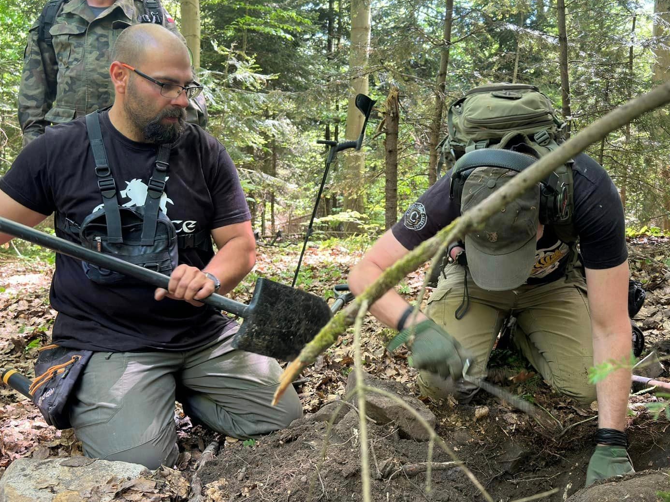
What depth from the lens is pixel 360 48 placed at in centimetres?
910

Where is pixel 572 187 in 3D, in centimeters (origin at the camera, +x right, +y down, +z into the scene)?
(115, -31, 284)

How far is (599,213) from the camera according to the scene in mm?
2843

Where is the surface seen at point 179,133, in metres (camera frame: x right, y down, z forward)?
(-0.89, -0.68, 3.54)

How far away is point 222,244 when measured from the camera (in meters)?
3.75

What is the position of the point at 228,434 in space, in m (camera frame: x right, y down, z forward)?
(-0.63, 1.10, 3.63)

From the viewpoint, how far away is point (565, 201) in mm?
2833

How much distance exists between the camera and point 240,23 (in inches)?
609

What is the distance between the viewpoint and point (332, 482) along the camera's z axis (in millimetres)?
2755

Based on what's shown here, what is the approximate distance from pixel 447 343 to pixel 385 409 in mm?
871

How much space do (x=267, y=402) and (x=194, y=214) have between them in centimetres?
120

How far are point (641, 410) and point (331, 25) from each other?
60.9ft

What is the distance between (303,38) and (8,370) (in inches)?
611

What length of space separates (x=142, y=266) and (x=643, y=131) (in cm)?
642

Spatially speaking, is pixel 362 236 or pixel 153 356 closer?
pixel 153 356

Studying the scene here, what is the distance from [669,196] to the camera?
277 inches

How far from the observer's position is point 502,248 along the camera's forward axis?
2843mm

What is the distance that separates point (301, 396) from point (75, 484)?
1.62m

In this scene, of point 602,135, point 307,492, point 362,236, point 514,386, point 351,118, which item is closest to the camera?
point 602,135

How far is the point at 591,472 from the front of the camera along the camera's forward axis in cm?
278

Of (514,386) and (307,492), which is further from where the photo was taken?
(514,386)

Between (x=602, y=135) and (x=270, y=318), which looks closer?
(x=602, y=135)

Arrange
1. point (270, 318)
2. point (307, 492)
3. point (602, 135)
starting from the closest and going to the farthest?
1. point (602, 135)
2. point (307, 492)
3. point (270, 318)
